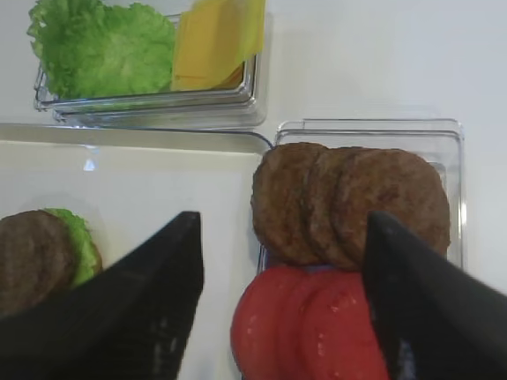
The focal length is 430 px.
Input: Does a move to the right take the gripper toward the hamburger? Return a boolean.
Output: False
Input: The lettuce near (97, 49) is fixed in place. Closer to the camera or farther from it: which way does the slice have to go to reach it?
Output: Farther
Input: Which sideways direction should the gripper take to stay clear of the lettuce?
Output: Right
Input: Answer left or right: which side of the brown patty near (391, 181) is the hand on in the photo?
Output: Left
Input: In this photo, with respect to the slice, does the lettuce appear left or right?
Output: Left
